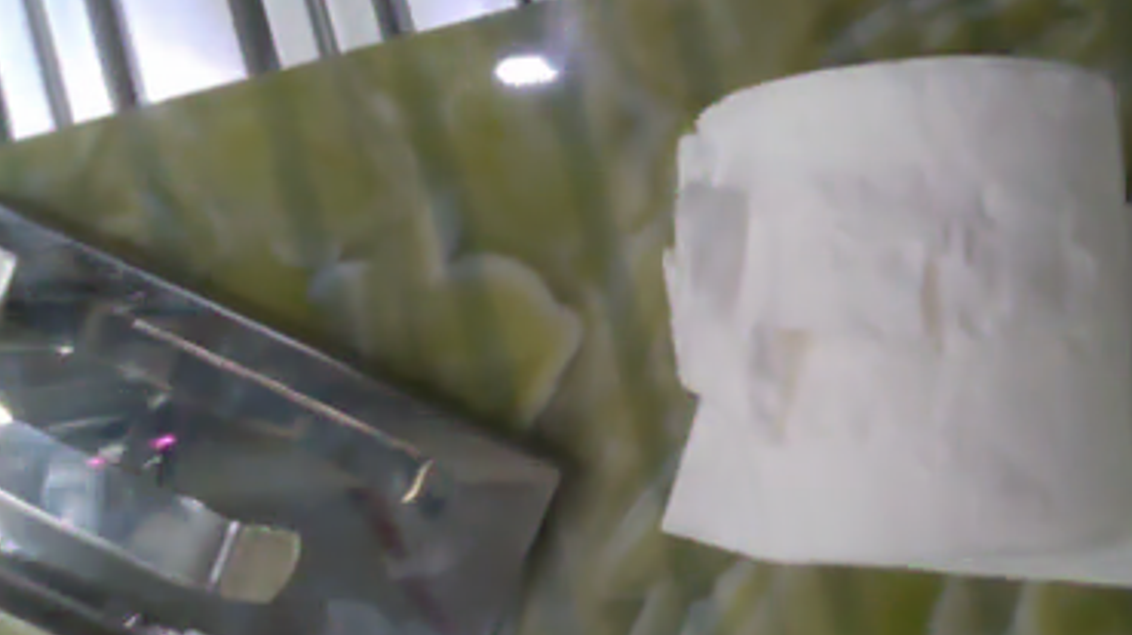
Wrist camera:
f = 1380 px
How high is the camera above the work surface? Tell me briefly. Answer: It's 39.7 centimetres up.
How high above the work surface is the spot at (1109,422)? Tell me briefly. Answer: Its height is 8.4 centimetres.
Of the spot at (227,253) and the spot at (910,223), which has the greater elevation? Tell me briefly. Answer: The spot at (910,223) is higher.
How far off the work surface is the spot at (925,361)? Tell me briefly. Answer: It's 9.9 centimetres up.
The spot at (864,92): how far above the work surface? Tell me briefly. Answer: Its height is 9.3 centimetres.
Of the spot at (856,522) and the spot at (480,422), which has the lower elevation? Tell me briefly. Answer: The spot at (480,422) is lower.
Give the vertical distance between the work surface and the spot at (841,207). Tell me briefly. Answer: Its height is 9.5 centimetres.
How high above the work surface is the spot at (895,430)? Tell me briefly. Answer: Its height is 9.7 centimetres.
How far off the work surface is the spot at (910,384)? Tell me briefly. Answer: Its height is 9.8 centimetres.
